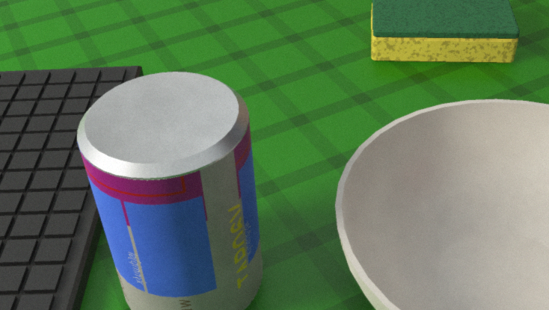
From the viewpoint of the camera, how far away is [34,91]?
0.47 metres

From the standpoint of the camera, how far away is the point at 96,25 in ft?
1.90

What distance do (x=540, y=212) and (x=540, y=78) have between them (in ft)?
0.50

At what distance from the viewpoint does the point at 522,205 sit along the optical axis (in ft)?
1.22

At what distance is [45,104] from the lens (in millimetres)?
457

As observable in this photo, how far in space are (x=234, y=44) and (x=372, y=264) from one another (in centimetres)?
27.1

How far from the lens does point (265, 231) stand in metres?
0.38

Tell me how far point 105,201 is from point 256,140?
17.8 centimetres

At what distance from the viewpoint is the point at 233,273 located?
0.31m

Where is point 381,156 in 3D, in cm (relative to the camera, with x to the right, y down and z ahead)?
(5.8, 0.1, 35.8)

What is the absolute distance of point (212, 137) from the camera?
0.882ft

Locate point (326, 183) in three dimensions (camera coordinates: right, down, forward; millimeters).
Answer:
(32, 18, 407)

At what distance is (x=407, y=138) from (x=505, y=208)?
6.9cm

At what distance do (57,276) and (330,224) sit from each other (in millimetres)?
151

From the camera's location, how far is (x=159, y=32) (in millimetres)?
563

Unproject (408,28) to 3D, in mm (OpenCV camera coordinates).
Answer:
(100, -95, 493)

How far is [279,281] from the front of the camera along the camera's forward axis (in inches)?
13.77
